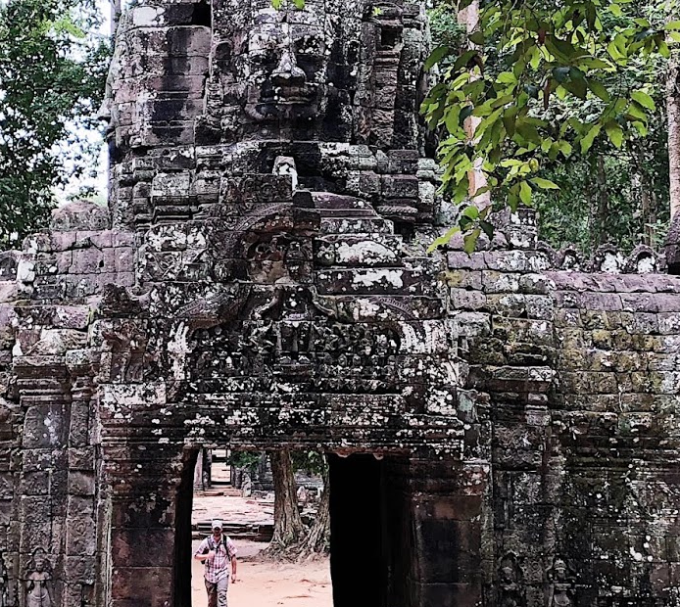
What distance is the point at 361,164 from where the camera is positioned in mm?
11630

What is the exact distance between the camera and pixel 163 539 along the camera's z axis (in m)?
9.70

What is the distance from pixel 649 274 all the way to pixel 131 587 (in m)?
6.23

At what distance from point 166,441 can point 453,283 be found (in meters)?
3.42

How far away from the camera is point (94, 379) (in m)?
11.0

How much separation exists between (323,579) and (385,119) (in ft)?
46.0

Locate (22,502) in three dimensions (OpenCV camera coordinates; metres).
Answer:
(-2.73, 1.70, 11.25)

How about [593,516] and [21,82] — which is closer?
[593,516]

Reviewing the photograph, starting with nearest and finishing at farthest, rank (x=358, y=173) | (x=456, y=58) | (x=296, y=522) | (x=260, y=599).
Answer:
(x=456, y=58)
(x=358, y=173)
(x=260, y=599)
(x=296, y=522)

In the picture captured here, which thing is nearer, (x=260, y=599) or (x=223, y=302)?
(x=223, y=302)

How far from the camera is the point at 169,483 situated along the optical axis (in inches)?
381

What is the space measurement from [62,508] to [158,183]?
9.56 ft

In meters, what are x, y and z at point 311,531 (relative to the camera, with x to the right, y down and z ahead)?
(-0.60, 4.52, 26.68)

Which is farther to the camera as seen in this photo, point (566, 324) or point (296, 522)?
point (296, 522)

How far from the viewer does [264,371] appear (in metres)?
9.68

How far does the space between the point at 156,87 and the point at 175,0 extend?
0.90m

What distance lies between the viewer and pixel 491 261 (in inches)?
482

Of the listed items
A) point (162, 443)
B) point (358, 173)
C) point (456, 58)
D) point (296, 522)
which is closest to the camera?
point (456, 58)

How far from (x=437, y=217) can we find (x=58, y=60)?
1348cm

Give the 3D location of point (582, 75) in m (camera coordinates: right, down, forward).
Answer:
(1.21, -1.14, 6.49)

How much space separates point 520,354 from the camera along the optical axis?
1191cm

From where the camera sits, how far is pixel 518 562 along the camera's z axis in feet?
39.1

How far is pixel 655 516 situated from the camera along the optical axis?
1233 centimetres
